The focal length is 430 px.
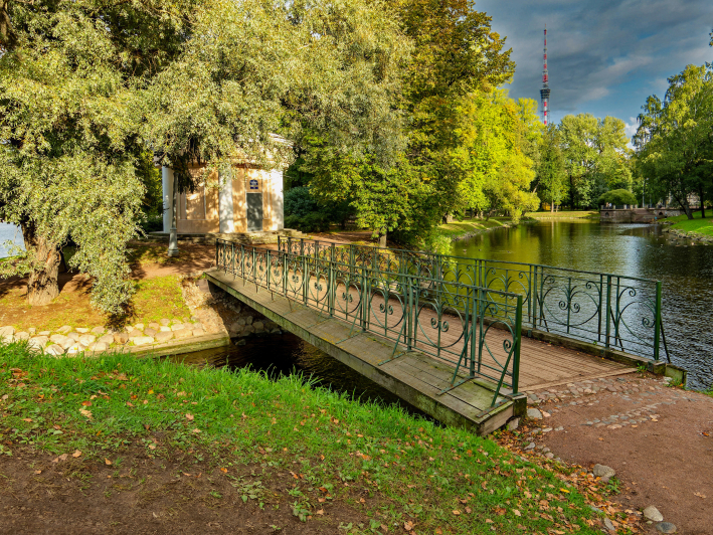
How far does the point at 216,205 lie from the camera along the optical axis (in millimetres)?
21473

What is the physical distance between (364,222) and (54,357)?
39.4 ft

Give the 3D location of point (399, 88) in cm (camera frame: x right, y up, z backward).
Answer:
(154, 632, -1510)

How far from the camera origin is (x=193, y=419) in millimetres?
4570

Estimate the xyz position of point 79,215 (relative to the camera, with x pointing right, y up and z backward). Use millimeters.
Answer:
(-5696, 1069, -9024)

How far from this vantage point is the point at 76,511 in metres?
2.99

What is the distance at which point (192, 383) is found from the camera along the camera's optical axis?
19.2 feet

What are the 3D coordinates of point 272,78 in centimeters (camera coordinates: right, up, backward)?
(-180, 403, -919)

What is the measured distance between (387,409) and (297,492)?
92.3 inches

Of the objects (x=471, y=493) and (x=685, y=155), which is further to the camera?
(x=685, y=155)

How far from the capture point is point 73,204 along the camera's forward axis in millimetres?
8749

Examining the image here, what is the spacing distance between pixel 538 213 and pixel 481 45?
56.6m

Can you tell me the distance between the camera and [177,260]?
54.3ft

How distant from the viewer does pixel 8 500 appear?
9.86ft

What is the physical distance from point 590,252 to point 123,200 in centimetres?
2790

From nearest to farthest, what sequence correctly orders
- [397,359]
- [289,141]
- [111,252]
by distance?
[397,359], [111,252], [289,141]

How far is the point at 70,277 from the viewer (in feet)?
45.2

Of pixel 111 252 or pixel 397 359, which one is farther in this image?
pixel 111 252

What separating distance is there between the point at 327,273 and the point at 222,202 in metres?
14.9

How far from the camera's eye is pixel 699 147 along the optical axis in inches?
1603

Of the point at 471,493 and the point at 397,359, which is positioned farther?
the point at 397,359

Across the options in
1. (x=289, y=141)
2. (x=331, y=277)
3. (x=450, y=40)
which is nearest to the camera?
(x=331, y=277)

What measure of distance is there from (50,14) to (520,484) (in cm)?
1272
